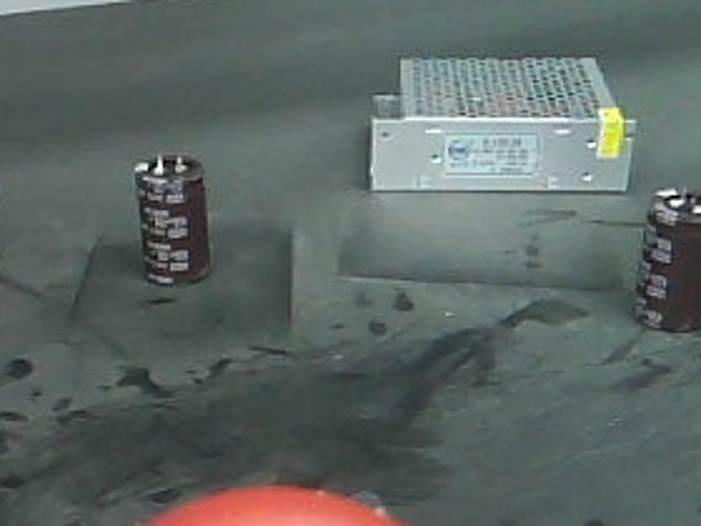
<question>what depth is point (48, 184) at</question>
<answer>65.8 centimeters.</answer>
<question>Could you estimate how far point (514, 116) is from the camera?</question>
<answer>62.9 centimeters.</answer>
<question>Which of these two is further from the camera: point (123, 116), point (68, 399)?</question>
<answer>Point (123, 116).</answer>
